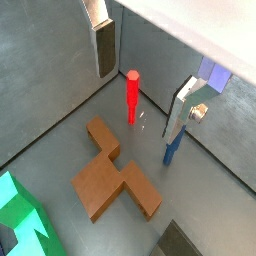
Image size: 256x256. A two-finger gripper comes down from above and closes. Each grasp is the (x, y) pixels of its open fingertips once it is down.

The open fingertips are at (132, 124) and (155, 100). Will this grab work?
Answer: No

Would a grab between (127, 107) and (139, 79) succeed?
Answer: Yes

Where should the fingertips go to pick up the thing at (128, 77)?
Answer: [[121, 91], [143, 92]]

